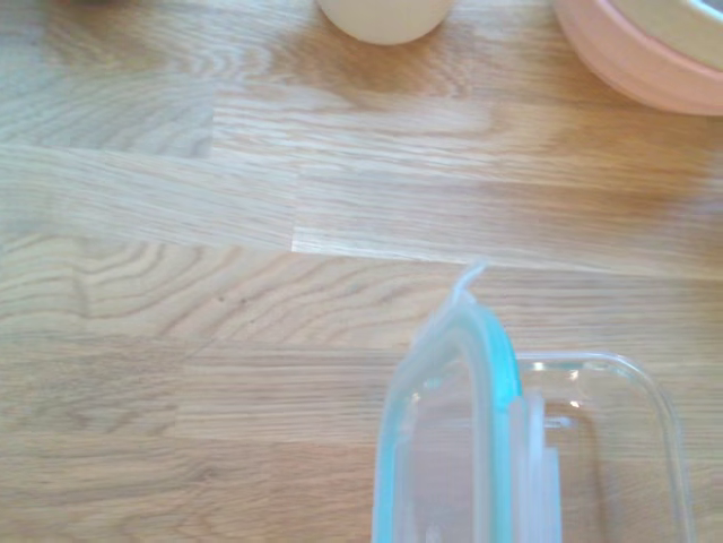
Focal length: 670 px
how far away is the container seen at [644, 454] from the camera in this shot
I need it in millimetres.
359 mm.
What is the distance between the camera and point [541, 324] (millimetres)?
373 mm.
